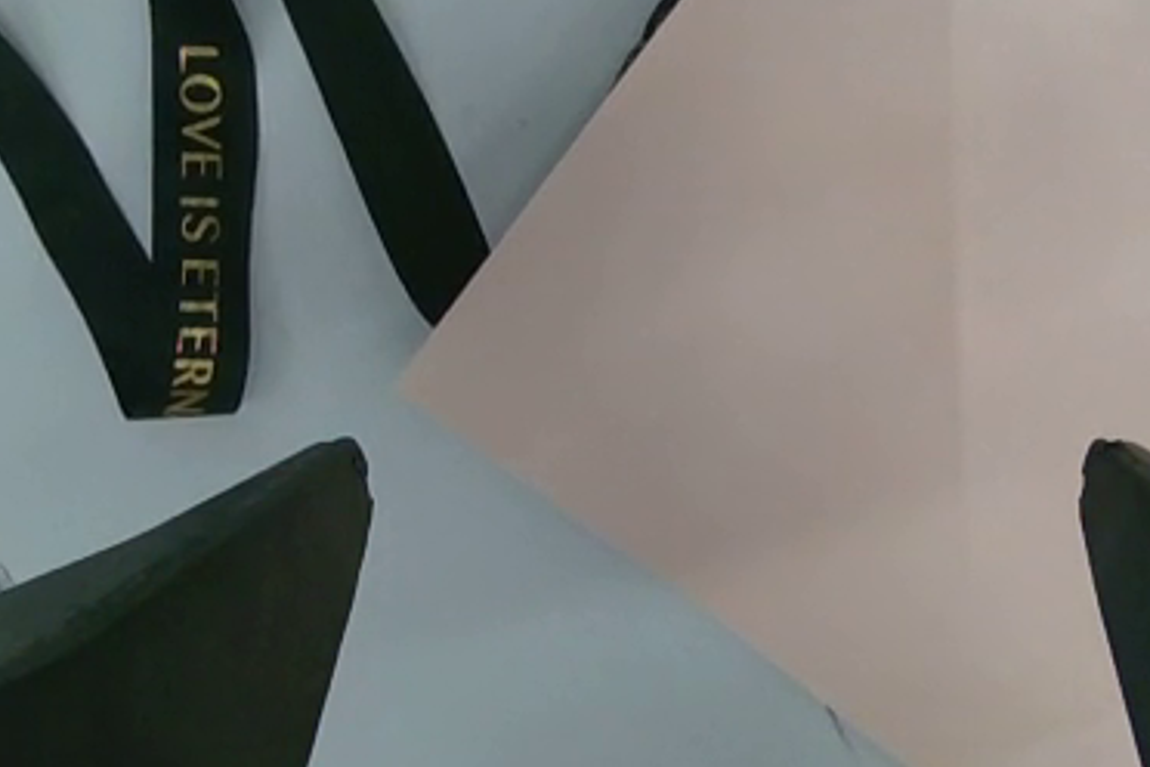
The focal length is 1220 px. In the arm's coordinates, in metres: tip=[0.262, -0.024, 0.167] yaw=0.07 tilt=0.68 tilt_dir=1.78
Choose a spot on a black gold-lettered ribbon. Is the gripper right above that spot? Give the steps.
Black gold-lettered ribbon: at (165, 310)
Spot straight below the gripper: (803, 271)
Error right in the picture ≈ -0.157 m
Error up in the picture ≈ -0.011 m
Picture right, in the arm's axes = (cos(yaw), sin(yaw)) = (cos(0.07), sin(0.07)) = (0.998, 0.070)
Picture up, in the arm's axes = (-sin(yaw), cos(yaw)) = (-0.070, 0.998)
Move = error right * picture right + error up * picture up = -0.157 * (0.998, 0.070) + (-0.011) * (-0.070, 0.998) = (-0.156, -0.022) m
Goal = tip + move = (0.262, -0.024) + (-0.156, -0.022) = (0.106, -0.046) m
Length of the move = sqrt((-0.156)^2 + (-0.022)^2) = 0.158 m
Lined up (within 0.02 m)? 0.158 >= 0.02, so no
